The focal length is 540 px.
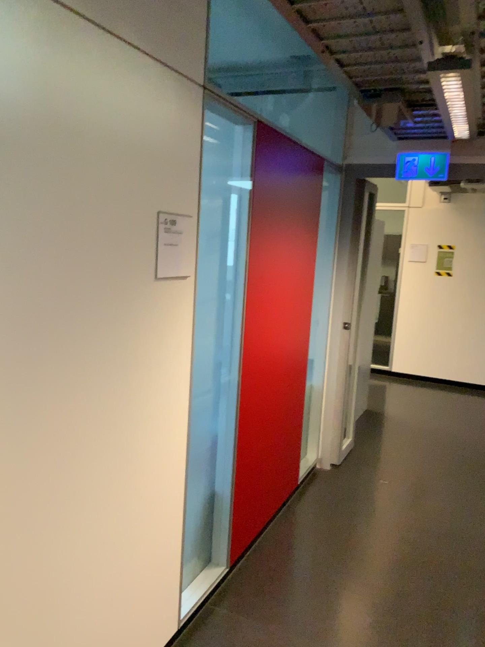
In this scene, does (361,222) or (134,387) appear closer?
(134,387)

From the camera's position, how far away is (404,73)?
2.14 metres

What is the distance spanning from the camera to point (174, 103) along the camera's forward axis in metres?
1.73

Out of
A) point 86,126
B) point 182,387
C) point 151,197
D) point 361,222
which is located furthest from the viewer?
point 361,222

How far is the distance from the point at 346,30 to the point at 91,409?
1.42 meters

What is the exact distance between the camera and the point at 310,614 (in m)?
2.39

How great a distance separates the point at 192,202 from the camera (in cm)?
186

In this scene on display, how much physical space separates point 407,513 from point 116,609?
2202 mm

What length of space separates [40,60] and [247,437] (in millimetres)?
1922

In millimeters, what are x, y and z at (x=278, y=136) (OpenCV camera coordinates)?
(180, -892, 2680)

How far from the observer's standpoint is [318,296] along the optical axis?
3.69m

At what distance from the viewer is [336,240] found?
382 cm

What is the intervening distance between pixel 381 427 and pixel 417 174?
2328 millimetres

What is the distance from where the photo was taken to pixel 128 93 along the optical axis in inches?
59.4

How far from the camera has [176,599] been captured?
209 centimetres

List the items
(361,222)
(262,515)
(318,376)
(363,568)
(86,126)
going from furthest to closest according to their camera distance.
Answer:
1. (361,222)
2. (318,376)
3. (262,515)
4. (363,568)
5. (86,126)

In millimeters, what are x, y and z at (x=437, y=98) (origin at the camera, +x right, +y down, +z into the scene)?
(859, -957, 2375)

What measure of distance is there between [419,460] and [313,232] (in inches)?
85.1

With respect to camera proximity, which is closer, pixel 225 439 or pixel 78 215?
pixel 78 215

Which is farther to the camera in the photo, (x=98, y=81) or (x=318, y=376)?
(x=318, y=376)

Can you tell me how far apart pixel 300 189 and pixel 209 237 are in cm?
75

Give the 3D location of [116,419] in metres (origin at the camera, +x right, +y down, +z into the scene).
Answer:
(-0.38, 0.31, 1.62)

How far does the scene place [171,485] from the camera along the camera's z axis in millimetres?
2000
